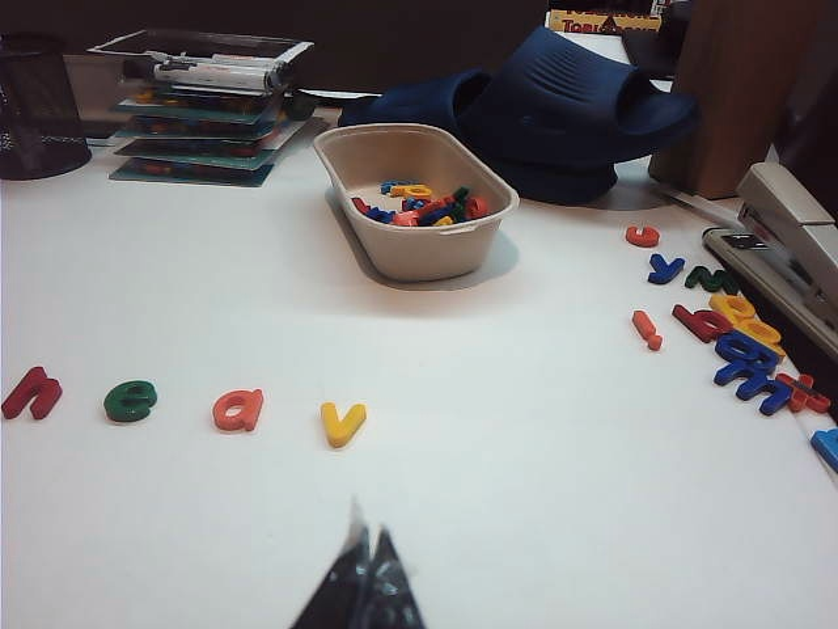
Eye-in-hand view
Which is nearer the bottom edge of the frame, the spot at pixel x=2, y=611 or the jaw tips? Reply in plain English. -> The spot at pixel x=2, y=611 is closer to the bottom edge than the jaw tips.
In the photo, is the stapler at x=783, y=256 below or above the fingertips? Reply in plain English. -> The stapler at x=783, y=256 appears above the fingertips in the photo.
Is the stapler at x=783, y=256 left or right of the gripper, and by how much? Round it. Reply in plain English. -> Lining my fingers up with the stapler at x=783, y=256 takes a sideways move of 24 centimetres right.
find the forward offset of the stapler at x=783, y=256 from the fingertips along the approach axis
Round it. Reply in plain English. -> Depth-wise, along the approach, the stapler at x=783, y=256 lies in front of the fingers by 31 centimetres.
